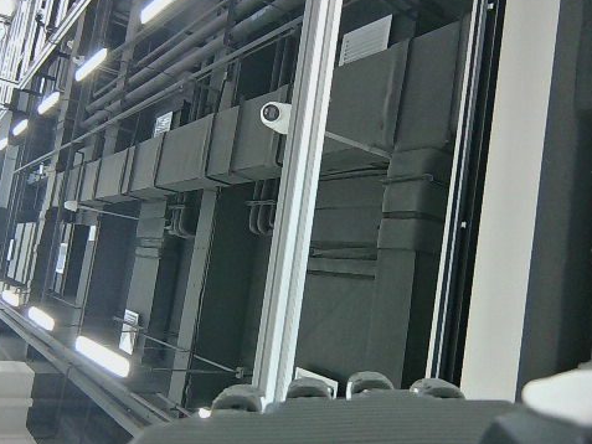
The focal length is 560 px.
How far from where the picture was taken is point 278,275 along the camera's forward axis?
1052mm

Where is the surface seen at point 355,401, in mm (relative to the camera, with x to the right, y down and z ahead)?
(14, 44, 135)

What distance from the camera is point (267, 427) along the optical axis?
0.114 metres

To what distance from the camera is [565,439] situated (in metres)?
0.084

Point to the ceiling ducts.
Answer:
(336, 189)

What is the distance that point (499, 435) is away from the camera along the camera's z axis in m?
0.089

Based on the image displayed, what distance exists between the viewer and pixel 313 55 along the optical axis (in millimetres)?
1075

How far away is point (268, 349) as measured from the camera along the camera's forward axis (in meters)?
1.011

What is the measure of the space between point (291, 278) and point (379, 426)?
0.939 metres

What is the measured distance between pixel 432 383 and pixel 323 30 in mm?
999

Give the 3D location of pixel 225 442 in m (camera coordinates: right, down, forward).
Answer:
(-0.014, 0.044, 0.111)

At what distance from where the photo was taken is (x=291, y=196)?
1.045 meters

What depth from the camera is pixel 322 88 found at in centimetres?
107.6
